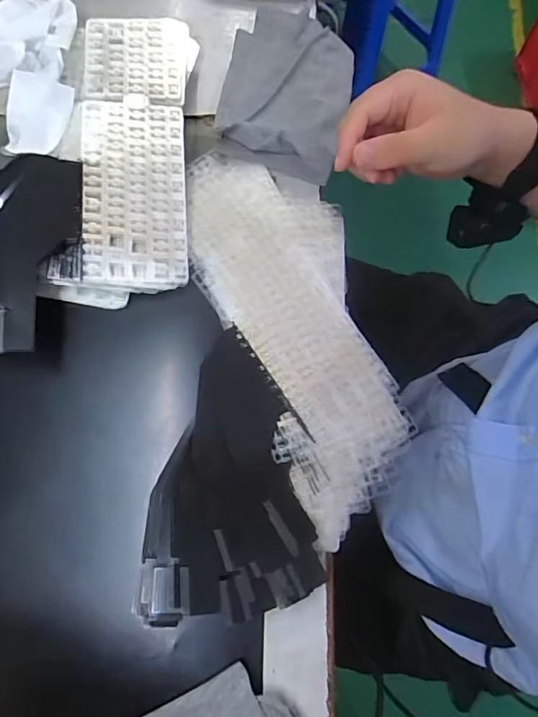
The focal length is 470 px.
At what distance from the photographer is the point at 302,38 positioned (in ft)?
1.439

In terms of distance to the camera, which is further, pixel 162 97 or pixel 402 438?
pixel 162 97

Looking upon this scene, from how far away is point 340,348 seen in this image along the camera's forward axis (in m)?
0.354

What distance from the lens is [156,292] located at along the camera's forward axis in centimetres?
36.3

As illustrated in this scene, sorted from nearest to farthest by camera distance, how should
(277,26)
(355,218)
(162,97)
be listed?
(162,97) → (277,26) → (355,218)

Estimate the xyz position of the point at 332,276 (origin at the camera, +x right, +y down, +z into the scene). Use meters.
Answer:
(0.051, -0.065, 0.376)

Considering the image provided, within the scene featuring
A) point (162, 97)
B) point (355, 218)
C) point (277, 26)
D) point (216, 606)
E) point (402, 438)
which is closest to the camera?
point (216, 606)

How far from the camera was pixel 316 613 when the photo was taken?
1.055 ft

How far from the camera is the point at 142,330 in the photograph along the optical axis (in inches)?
14.45

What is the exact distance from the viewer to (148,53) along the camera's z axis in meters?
0.405

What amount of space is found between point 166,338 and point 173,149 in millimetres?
156

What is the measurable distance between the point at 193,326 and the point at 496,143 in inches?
10.25

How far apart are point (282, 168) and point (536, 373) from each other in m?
0.274

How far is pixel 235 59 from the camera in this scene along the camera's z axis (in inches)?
17.13

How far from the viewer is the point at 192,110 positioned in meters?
0.425

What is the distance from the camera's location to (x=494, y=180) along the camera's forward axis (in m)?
0.394

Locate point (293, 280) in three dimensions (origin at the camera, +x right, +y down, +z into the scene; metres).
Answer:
(0.019, -0.061, 0.366)

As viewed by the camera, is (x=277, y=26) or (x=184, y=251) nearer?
(x=184, y=251)

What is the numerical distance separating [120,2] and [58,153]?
0.712ft

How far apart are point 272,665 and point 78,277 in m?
0.299

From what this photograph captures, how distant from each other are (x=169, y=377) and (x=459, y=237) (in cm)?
27.3

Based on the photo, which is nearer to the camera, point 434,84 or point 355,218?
point 434,84

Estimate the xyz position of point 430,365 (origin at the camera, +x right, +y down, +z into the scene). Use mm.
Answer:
(190, 8, 556)
